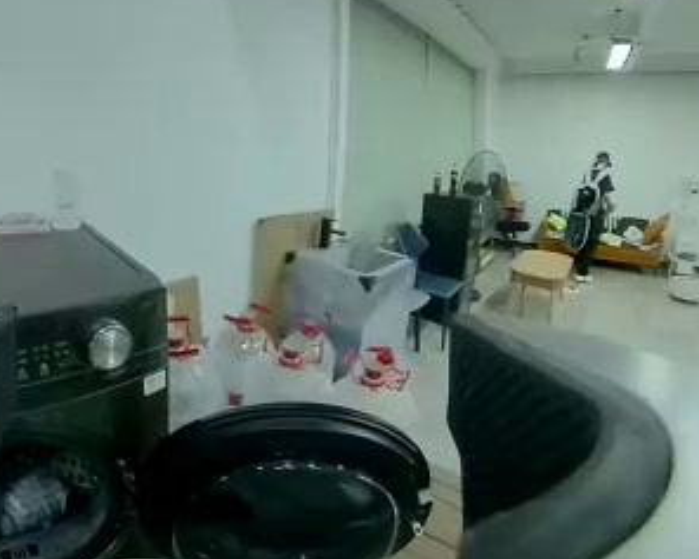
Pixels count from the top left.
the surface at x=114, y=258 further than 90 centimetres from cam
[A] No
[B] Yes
A

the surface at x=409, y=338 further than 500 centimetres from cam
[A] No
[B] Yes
A

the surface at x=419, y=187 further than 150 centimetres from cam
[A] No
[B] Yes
B

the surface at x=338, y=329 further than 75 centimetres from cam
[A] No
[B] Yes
B

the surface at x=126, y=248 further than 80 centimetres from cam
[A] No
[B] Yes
B

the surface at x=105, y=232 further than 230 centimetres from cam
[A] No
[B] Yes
A

